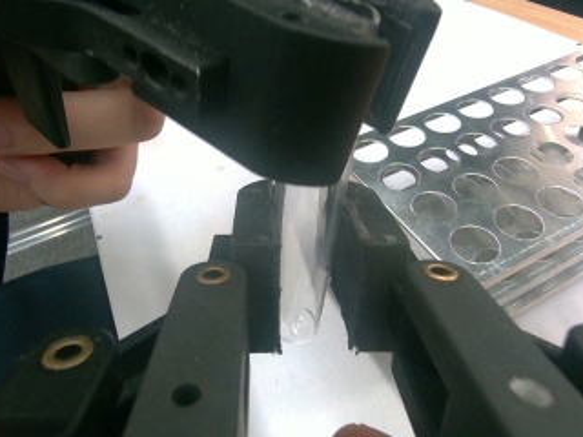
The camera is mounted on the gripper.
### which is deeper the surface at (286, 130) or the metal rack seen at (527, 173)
Given the surface at (286, 130) and the metal rack seen at (527, 173), the farther one from the lens is the metal rack seen at (527, 173).

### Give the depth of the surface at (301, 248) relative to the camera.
The distance between the lens and the surface at (301, 248) is 0.087 m.

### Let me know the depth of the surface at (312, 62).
The depth of the surface at (312, 62) is 0.051 m.

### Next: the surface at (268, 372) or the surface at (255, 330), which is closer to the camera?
Of the surface at (268, 372) and the surface at (255, 330), the camera is closer to the surface at (255, 330).

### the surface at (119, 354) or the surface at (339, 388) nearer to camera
Measured from the camera, the closer of the surface at (119, 354) and the surface at (339, 388) is the surface at (119, 354).

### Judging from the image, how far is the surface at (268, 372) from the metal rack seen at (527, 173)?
Between the surface at (268, 372) and the metal rack seen at (527, 173), the distance is 0.157 m.

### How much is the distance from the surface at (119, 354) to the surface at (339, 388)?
The Euclidean distance from the surface at (119, 354) to the surface at (339, 388) measures 0.154 m.

